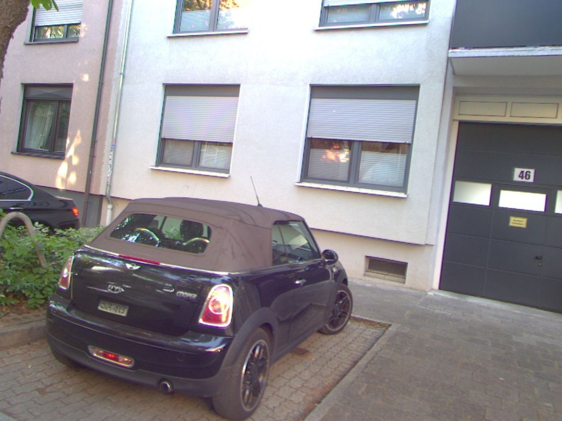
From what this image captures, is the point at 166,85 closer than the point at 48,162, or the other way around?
the point at 166,85

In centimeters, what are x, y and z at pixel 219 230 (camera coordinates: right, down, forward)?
(-44, 14, 330)

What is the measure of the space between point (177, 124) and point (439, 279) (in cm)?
648

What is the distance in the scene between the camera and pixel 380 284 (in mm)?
8442

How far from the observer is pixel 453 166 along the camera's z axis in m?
8.54

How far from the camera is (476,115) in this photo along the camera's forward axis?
8357mm

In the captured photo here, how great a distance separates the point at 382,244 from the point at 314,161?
207 cm

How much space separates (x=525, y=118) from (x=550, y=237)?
1993 mm

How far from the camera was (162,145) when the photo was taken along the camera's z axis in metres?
10.8

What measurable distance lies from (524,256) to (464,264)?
963mm

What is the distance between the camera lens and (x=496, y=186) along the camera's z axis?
8306 millimetres

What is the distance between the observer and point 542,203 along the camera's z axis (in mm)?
8028

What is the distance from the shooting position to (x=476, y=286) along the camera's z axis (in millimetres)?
8379

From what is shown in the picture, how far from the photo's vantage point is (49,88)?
40.8ft

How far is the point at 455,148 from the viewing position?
851 centimetres

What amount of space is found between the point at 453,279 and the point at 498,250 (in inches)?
36.3

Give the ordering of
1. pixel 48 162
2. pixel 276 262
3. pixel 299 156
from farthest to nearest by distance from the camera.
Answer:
pixel 48 162, pixel 299 156, pixel 276 262

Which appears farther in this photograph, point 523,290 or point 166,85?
point 166,85

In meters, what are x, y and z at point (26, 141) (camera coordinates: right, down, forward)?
(-7.39, -1.95, 13.23)

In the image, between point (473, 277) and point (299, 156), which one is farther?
point (299, 156)

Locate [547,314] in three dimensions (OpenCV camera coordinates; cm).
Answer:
(431, 162, 761)

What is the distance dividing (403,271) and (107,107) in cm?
801

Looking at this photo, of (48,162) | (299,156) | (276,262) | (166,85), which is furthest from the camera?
(48,162)
